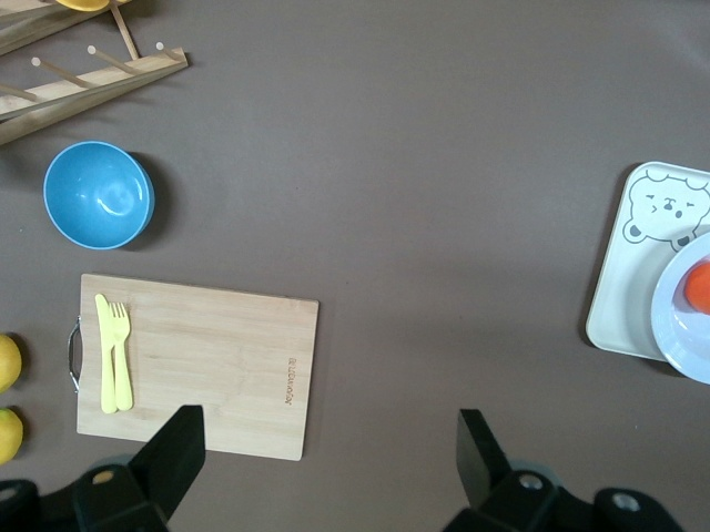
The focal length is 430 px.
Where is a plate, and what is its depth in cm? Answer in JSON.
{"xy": [681, 327], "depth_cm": 60.3}
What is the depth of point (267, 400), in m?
0.610
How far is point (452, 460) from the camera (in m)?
0.634
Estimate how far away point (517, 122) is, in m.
0.571
